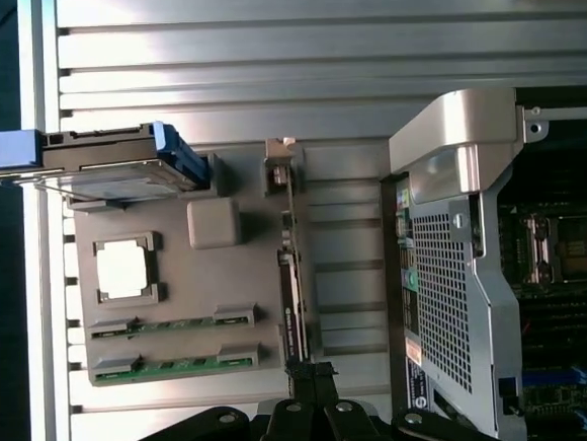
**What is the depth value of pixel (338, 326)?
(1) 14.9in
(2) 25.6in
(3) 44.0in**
1

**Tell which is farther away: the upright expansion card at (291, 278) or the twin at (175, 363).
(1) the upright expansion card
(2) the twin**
2

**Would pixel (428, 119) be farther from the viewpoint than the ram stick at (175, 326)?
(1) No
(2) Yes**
1

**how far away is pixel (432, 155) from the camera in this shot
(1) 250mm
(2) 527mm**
1

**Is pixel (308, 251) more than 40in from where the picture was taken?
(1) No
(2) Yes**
1

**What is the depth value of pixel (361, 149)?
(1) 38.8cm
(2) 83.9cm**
1

